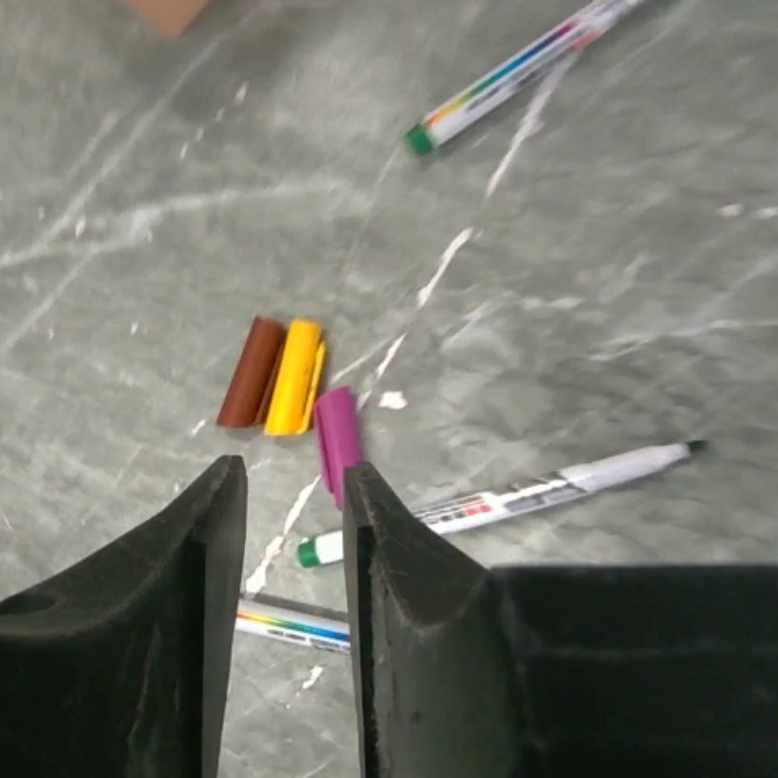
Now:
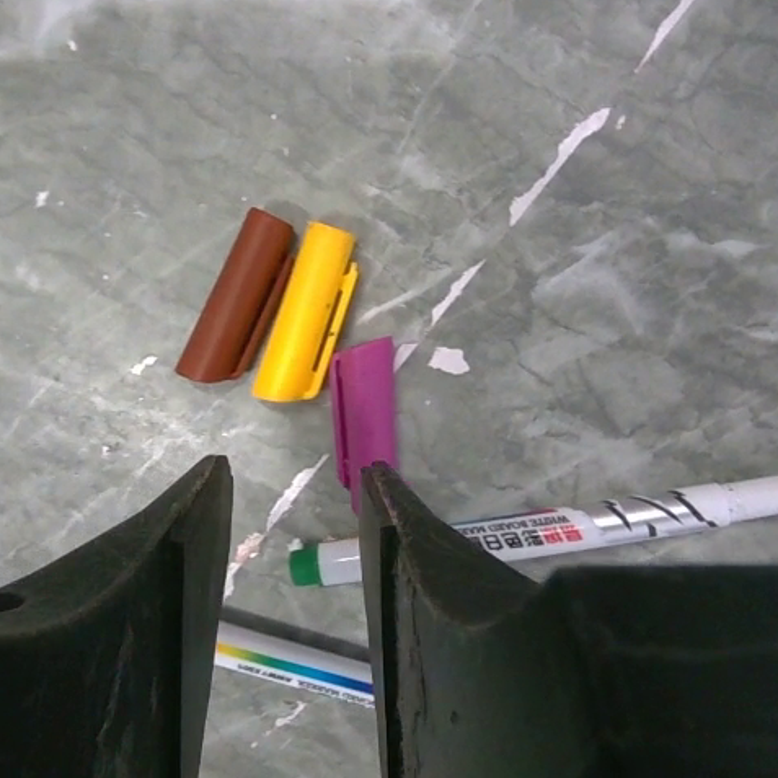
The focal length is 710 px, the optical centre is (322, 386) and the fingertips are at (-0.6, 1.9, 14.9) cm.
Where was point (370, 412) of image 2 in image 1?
[342, 437]
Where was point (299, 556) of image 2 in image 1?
[304, 548]
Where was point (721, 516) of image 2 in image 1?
[589, 485]
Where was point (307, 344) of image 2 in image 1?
[296, 396]
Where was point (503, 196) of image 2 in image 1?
[412, 290]
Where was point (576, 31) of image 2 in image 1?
[442, 187]
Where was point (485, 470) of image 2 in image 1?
[427, 473]
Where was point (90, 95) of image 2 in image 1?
[160, 264]
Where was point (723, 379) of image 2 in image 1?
[578, 391]
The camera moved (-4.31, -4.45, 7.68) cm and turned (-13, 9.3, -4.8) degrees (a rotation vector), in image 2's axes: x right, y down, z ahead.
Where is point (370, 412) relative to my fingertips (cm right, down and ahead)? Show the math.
Match in image 1: (342, 437)
Lens distortion: small
Without the rotation = (342, 437) rotated by (13, -9.3, 4.8) degrees = (228, 271)
Shift in x = 228 - 370 = -142 px
Pixels from centre = 228 - 322 = -94 px
Depth = (focal length × move right - pixels from centre × move ahead) / shift = (710 × (-4.31) - (-94) × 7.68) / (-142) = (-3060.1 - (-721.92)) / (-142) = -2338.18 / (-142) = 16.5 cm
Right of the camera = (x - centre x) × depth / focal length = (370 - 322) × 16.5 / 710 = 1.1 cm
Down from the camera = (y - centre y) × depth / focal length = (412 - 386) × 16.5 / 710 = 0.6 cm
From the fingertips = (right, down, depth) - fingertips = (1.1, 0.6, 16.5) - (-0.6, 1.9, 14.9) = (1.7, -1.3, 1.6) cm
Is that point where the fingertips would close? no
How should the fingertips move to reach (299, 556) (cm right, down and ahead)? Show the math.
Match in image 1: (304, 548)
Lens distortion: small
Without the rotation = (304, 548) rotated by (13, -9.3, 4.8) degrees = (182, 379)
Shift in y = 379 - 556 = -177 px
Pixels from centre = 379 - 386 = -7 px
Depth = (focal length × move down - pixels from centre × move ahead) / shift = (710 × (-4.45) - (-7) × 7.68) / (-177) = (-3159.5 - (-53.76)) / (-177) = -3105.74 / (-177) = 17.5 cm
Right of the camera = (x - centre x) × depth / focal length = (299 - 322) × 17.5 / 710 = -0.6 cm
Down from the camera = (y - centre y) × depth / focal length = (556 - 386) × 17.5 / 710 = 4.2 cm
From the fingertips = (right, down, depth) - fingertips = (-0.6, 4.2, 17.5) - (-0.6, 1.9, 14.9) = (0.0, 2.3, 2.6) cm
Is that point where the fingertips would close? no
